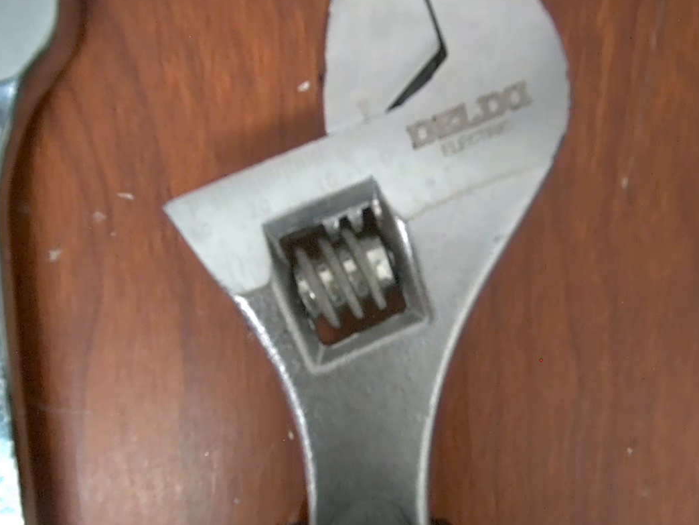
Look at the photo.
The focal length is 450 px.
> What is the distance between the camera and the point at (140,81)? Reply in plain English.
Looking through the camera, the point at (140,81) is about 3.3 inches away.
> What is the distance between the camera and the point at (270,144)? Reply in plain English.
Looking through the camera, the point at (270,144) is about 3.3 inches away.
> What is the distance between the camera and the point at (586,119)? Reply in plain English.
Looking through the camera, the point at (586,119) is about 3.3 inches away.
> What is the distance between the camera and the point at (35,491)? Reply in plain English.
Looking through the camera, the point at (35,491) is about 3.5 inches away.
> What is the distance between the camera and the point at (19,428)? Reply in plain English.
Looking through the camera, the point at (19,428) is about 3.4 inches away.
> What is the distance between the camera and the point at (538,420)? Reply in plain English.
Looking through the camera, the point at (538,420) is about 3.5 inches away.
